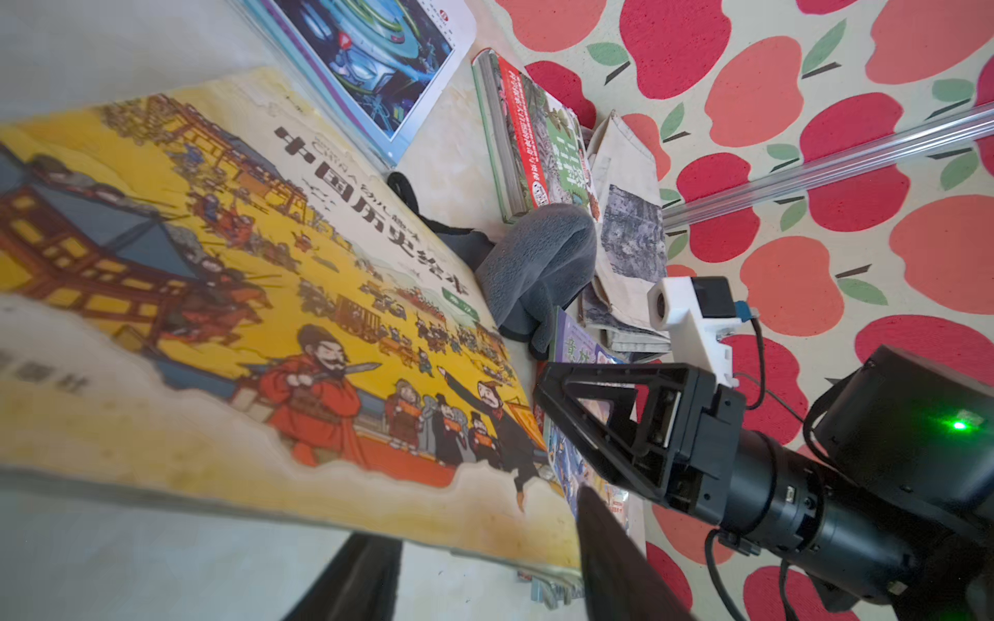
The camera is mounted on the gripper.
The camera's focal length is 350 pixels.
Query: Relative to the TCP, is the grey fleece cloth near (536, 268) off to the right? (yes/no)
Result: yes
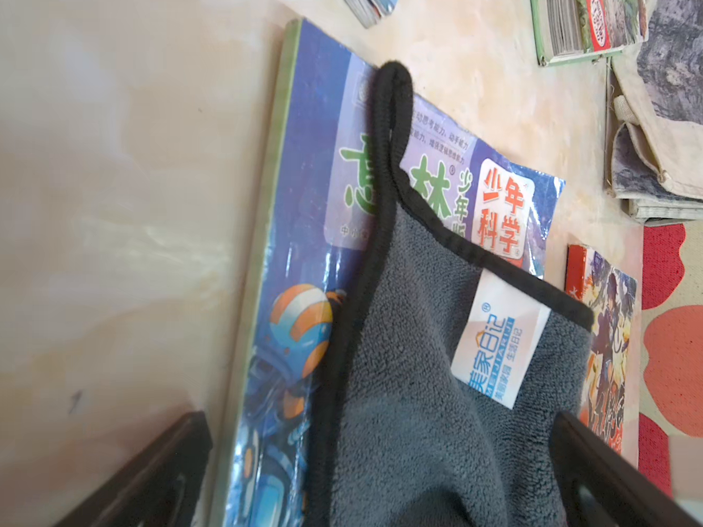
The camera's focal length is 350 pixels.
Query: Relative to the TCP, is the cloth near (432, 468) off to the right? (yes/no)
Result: yes
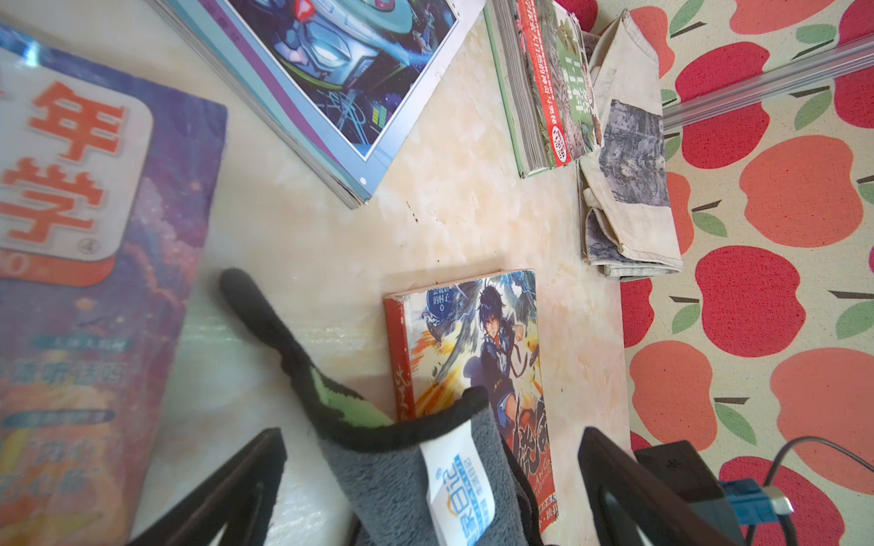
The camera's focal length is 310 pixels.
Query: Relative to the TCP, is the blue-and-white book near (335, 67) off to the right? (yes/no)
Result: no
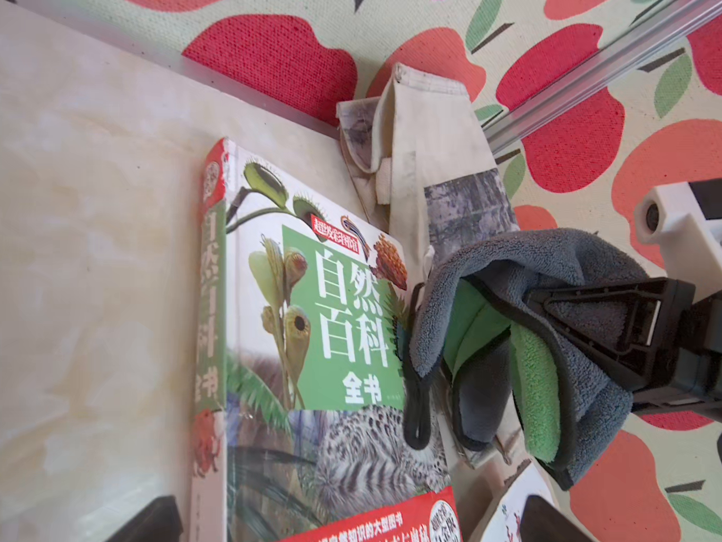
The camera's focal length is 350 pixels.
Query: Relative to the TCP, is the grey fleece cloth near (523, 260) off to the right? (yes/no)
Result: yes
